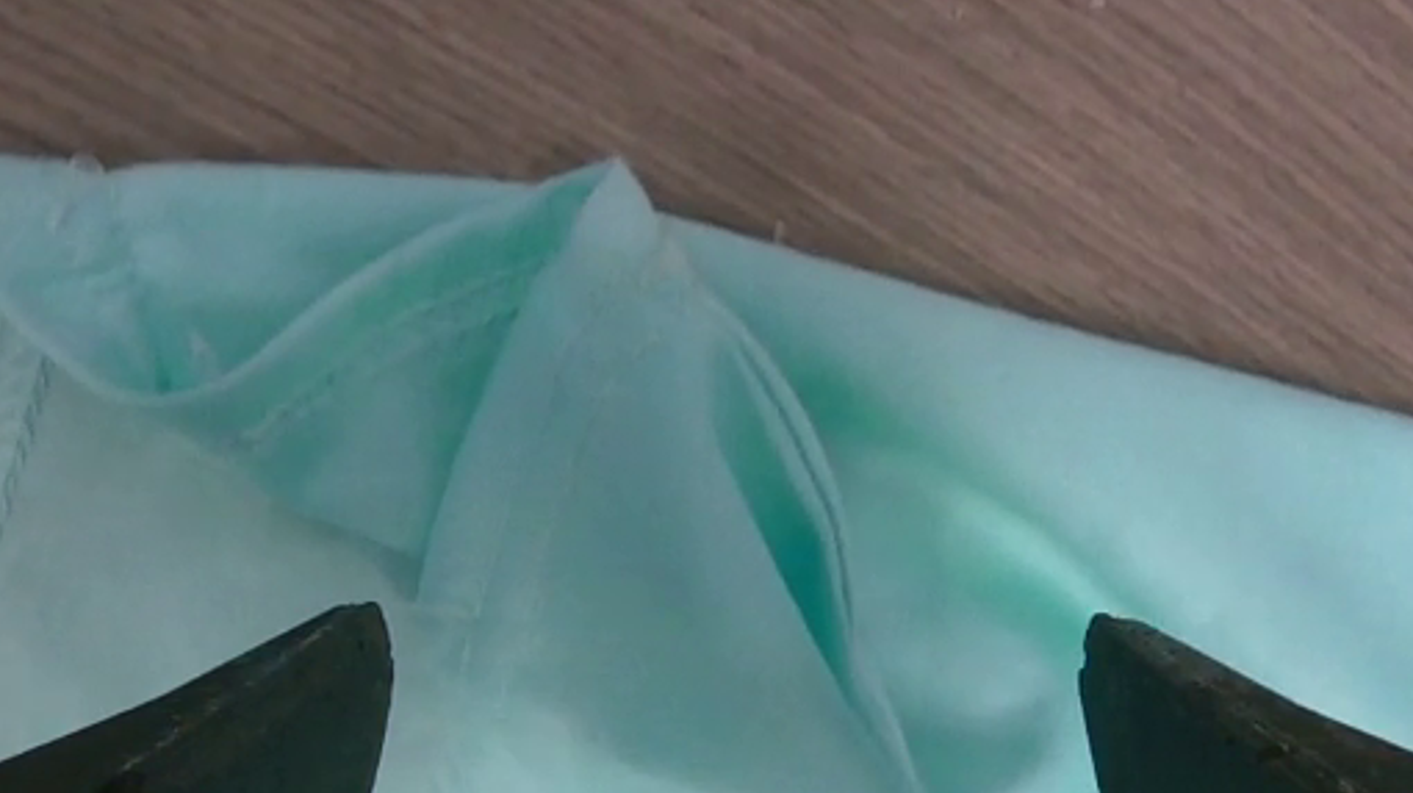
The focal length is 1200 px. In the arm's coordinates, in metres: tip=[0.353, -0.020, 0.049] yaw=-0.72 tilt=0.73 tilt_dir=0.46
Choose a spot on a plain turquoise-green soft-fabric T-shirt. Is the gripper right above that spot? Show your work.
Plain turquoise-green soft-fabric T-shirt: pixel (741, 497)
Going straight down, the gripper lands at: (687, 605)
Offset right in the picture ≈ 0.008 m
Offset up in the picture ≈ 0.015 m
Picture right, in the arm's axes = (cos(yaw), sin(yaw)) = (cos(-0.72), sin(-0.72)) = (0.752, -0.659)
Picture up, in the arm's axes = (-sin(yaw), cos(yaw)) = (0.659, 0.752)
Move = offset right × picture right + offset up × picture up = 0.008 × (0.752, -0.659) + 0.015 × (0.659, 0.752) = (0.016, 0.006) m
Goal = tip + move = (0.353, -0.020) + (0.016, 0.006) = (0.369, -0.014) m
Length of the move = √(0.016² + 0.006²) = 0.017 m
Lined up (within 0.02 m)? 0.017 < 0.02, so yes
